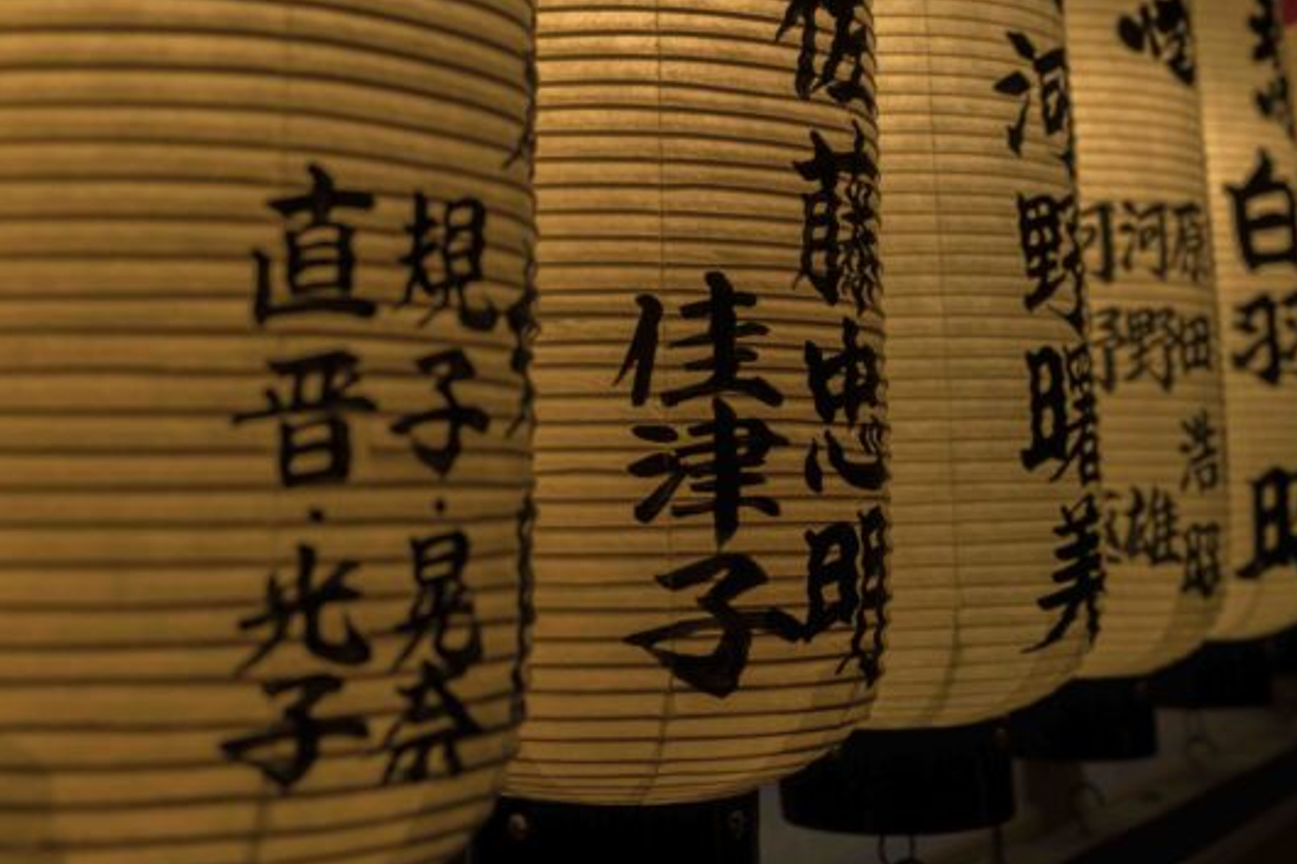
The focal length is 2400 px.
Q: Which of the lantern bottom cap located at [909, 782] and the illuminated lantern located at [698, 86] is at the front, depth-wise?
A: The illuminated lantern
Q: What length does the lantern bottom cap located at [909, 782] have?
A: 114 millimeters
